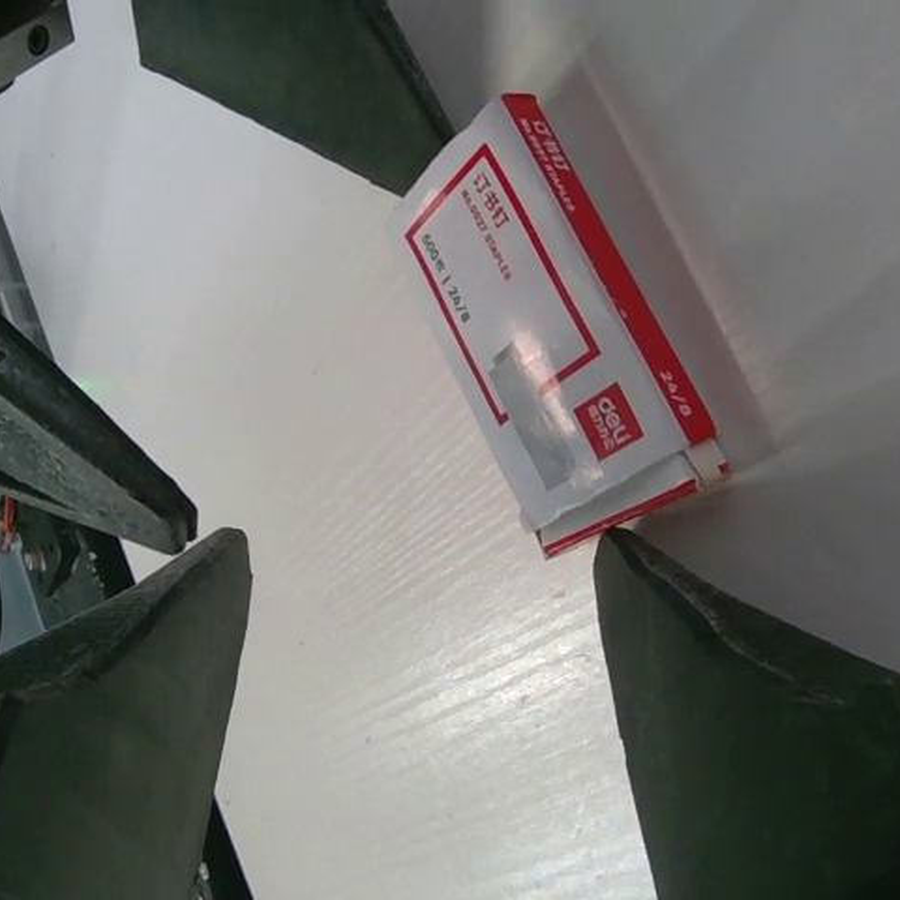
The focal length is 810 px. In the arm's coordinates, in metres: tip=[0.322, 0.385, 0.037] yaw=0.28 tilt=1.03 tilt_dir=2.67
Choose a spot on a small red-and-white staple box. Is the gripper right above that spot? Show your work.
Small red-and-white staple box: pixel (559, 375)
Going straight down, the gripper lands at: (525, 511)
Offset right in the image ~ 0.019 m
Offset up in the image ~ 0.032 m
Image right, in the arm's axes = (cos(yaw), sin(yaw)) = (cos(0.28), sin(0.28)) = (0.961, 0.276)
Image up, in the arm's axes = (-sin(yaw), cos(yaw)) = (-0.276, 0.961)
Move = offset right * image right + offset up * image up = 0.019 * (0.961, 0.276) + 0.032 * (-0.276, 0.961) = (0.009, 0.036) m
New position = tip + move = (0.322, 0.385) + (0.009, 0.036) = (0.331, 0.421) m
Distance to move = sqrt(0.009**2 + 0.036**2) = 0.037 m
Lined up (within 0.02 m)? 0.037 >= 0.02, so no
